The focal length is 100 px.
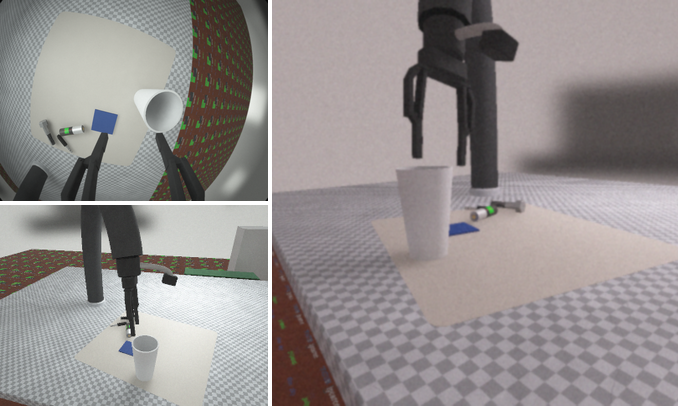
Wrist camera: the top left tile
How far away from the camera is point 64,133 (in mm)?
212

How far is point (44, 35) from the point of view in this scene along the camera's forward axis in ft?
0.54

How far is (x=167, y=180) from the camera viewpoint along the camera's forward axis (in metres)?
1.50

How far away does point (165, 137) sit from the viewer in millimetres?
305

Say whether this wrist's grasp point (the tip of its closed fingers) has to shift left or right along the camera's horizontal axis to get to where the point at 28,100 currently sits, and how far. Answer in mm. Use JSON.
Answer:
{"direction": "left", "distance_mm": 307}

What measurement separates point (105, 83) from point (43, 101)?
0.18m

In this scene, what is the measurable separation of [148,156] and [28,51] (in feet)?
1.65

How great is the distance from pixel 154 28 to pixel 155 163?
441 mm

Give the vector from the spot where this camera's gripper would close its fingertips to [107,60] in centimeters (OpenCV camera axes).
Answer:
(-6.0, -14.7, 7.7)

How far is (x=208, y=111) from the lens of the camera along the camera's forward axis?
1.32 metres

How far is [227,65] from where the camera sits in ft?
4.16

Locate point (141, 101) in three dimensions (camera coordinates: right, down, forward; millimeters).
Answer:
(13, 2, 170)

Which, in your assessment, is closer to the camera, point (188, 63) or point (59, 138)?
point (59, 138)

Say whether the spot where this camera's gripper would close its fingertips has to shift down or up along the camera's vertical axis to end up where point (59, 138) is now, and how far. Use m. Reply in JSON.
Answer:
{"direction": "down", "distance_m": 0.052}

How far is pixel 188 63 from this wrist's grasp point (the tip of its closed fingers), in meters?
0.27

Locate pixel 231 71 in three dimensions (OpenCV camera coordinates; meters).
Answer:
(1.951, -0.576, 1.335)

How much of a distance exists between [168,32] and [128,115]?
10.13 inches

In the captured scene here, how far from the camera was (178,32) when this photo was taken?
24.3 cm

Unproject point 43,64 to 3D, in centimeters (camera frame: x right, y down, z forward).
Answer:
(-23.5, -9.4, 18.3)

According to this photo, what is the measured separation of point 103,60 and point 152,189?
0.58 metres

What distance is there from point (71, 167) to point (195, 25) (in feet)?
6.01

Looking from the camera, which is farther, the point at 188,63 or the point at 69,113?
the point at 188,63

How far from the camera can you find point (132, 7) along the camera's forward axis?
0.20 meters

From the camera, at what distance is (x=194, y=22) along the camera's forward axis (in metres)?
0.97
